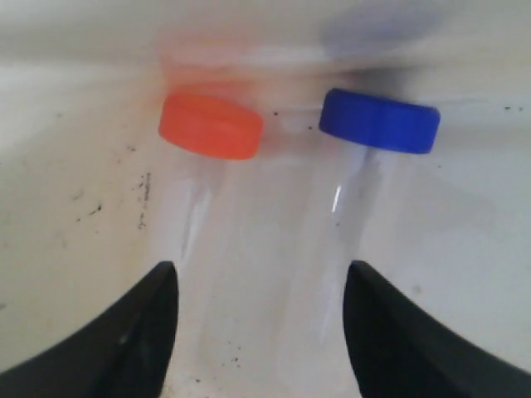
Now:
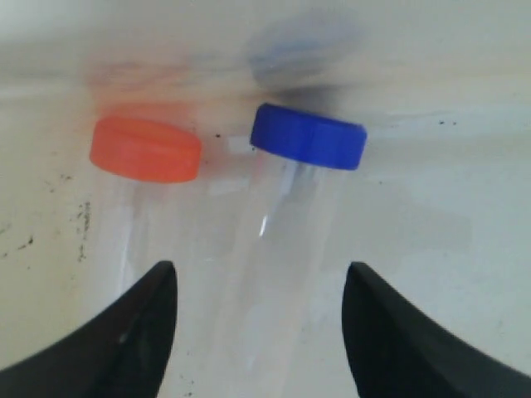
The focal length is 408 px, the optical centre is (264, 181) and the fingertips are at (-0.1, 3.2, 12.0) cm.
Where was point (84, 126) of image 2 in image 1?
[153, 101]
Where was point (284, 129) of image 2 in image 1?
[355, 115]
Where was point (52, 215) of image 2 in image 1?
[118, 184]
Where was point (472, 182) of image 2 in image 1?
out of view
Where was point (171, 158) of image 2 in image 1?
[235, 134]
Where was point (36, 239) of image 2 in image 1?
[103, 206]
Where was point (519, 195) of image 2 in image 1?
out of view
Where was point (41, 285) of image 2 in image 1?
[106, 249]
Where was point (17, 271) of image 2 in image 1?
[86, 235]
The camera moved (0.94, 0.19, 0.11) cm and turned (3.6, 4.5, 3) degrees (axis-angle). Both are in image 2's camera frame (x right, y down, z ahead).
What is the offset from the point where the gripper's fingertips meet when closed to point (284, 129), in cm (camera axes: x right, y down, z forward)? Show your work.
Match in image 1: (355, 115)
Lens distortion: small
With the camera's turn undone = (355, 115) rotated by (-3.6, -4.5, -3) degrees = (318, 138)
Shift in x = 318 - 284 = 34 px
Pixels from centre = 318 - 264 = 54 px
Depth = (focal length · move right - pixels from centre · move ahead) / shift = (408 · 0.94 - 54 · 0.11) / 34 = (383.52 - 5.94) / 34 = 377.58 / 34 = 11.1 cm
Right of the camera = (x - centre x) · depth / focal length = (284 - 264) · 11.1 / 408 = 0.5 cm
Down from the camera = (y - centre y) · depth / focal length = (129 - 181) · 11.1 / 408 = -1.4 cm
Offset = (right, down, depth) - fingertips = (0.5, -1.4, 11.1) - (-0.1, 3.2, 12.0) = (0.6, -4.6, -0.9) cm
Between the fingers? no
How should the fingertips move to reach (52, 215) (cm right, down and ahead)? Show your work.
Match in image 1: (118, 184)
Lens distortion: small
With the camera's turn undone = (118, 184) rotated by (-3.6, -4.5, -3) degrees = (81, 219)
Shift in x = 81 - 52 = 29 px
Pixels from centre = 81 - 264 = -183 px
Depth = (focal length · move right - pixels from centre · move ahead) / shift = (408 · 0.94 - (-183) · 0.11) / 29 = (383.52 - (-20.13)) / 29 = 403.65 / 29 = 13.9 cm
Right of the camera = (x - centre x) · depth / focal length = (52 - 264) · 13.9 / 408 = -7.2 cm
Down from the camera = (y - centre y) · depth / focal length = (215 - 181) · 13.9 / 408 = 1.2 cm
Offset = (right, down, depth) - fingertips = (-7.2, 1.2, 13.9) - (-0.1, 3.2, 12.0) = (-7.1, -2.0, 1.9) cm
Between the fingers? no
